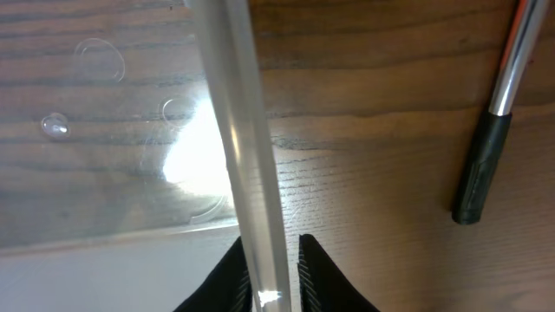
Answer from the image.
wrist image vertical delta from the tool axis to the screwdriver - up: 1.0 inches
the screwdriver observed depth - 5.8 inches
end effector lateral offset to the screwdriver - right: 4.6 inches
